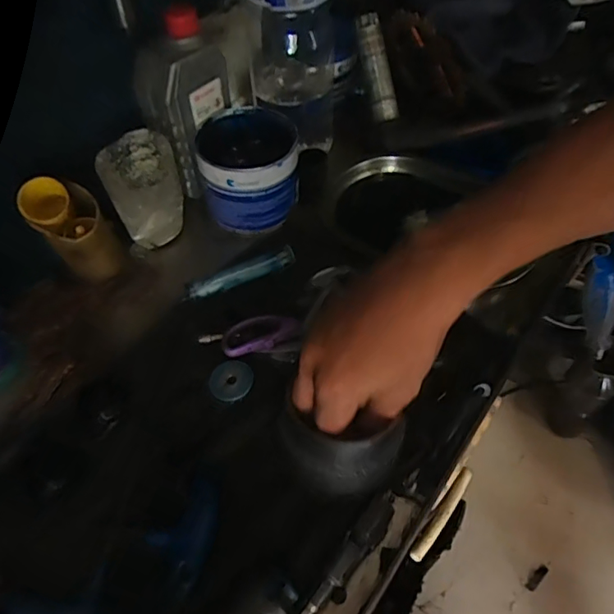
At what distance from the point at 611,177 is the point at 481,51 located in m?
0.382

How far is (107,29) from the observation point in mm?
456

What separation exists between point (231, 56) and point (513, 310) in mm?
413

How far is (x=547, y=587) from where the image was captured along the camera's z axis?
1.078m

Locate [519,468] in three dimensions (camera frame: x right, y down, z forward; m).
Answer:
(0.502, 0.382, 1.209)

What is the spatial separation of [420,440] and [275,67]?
0.456 metres

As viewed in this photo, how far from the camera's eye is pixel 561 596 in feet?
3.494

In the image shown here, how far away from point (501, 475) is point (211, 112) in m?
1.059

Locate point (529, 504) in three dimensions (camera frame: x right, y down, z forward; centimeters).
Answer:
(50.7, 45.1, 116.7)

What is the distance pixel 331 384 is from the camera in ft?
0.984

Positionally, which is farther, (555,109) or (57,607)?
(555,109)

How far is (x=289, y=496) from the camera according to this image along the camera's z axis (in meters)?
0.355

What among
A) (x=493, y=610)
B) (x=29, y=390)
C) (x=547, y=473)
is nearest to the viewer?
(x=29, y=390)

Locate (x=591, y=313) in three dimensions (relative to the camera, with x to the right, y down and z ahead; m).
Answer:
(0.324, 0.008, 0.582)

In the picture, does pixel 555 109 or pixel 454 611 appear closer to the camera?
pixel 555 109

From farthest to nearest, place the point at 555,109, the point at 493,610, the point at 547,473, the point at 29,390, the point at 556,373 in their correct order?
the point at 556,373, the point at 547,473, the point at 493,610, the point at 555,109, the point at 29,390

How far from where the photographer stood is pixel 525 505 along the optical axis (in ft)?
3.822

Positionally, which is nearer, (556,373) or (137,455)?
(137,455)

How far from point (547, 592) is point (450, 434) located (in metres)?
0.930

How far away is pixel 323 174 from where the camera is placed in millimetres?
547

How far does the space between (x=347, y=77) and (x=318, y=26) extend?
105mm

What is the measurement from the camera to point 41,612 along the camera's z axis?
33.5 cm

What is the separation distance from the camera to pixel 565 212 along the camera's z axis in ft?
0.973
